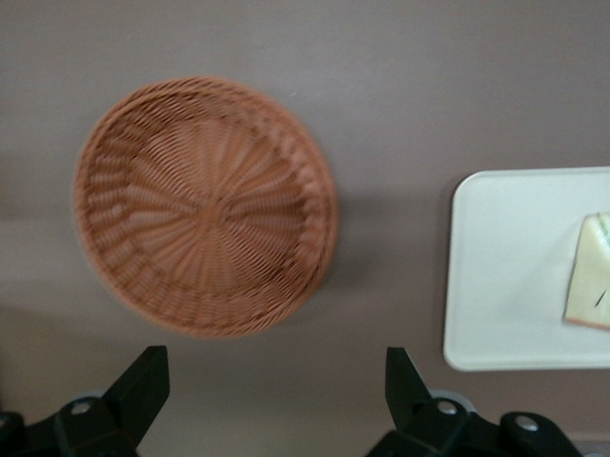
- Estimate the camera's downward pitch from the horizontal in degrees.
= 75
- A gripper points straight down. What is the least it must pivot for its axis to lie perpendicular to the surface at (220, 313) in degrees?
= 48
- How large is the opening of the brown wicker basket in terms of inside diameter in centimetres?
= 27.7
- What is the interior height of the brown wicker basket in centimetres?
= 4.2
